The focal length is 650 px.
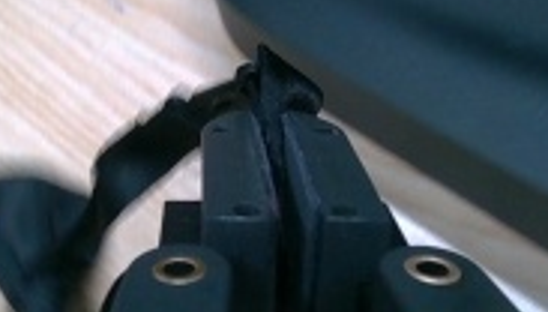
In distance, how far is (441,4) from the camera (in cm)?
23.7

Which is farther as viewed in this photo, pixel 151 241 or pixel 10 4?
pixel 10 4

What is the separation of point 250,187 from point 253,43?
0.14 metres

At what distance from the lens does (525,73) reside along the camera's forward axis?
0.21 m

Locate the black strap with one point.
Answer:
[262, 91]

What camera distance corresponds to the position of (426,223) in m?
0.19

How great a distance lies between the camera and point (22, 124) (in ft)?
0.80

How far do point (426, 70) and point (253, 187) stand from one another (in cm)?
14.9

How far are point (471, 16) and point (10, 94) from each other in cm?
17.7

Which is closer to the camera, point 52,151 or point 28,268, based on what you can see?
point 28,268

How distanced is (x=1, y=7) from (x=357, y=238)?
25.9cm

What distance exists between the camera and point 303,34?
0.24m

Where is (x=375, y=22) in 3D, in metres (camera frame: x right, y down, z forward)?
(0.036, -0.048, 0.238)

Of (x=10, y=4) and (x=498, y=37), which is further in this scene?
(x=10, y=4)

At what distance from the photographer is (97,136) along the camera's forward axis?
233mm

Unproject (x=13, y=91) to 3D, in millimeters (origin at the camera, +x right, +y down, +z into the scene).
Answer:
(-105, -26, 254)

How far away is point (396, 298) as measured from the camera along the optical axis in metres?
0.07

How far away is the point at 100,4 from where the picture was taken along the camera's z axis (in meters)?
0.27
